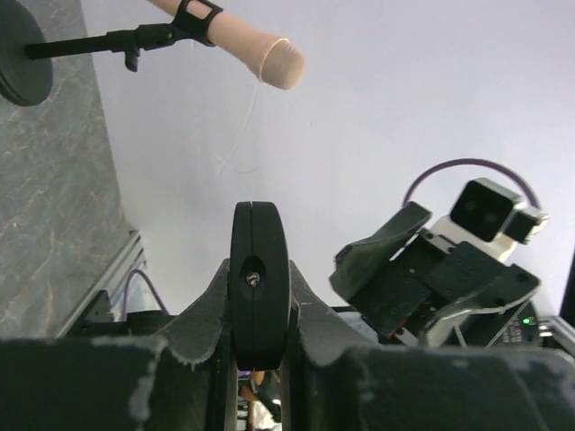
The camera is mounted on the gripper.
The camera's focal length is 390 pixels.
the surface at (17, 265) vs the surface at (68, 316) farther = the surface at (68, 316)
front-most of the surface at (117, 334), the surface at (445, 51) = the surface at (117, 334)
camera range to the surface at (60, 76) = 0.524 m
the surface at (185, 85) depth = 0.693 m
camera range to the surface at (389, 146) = 0.760 m
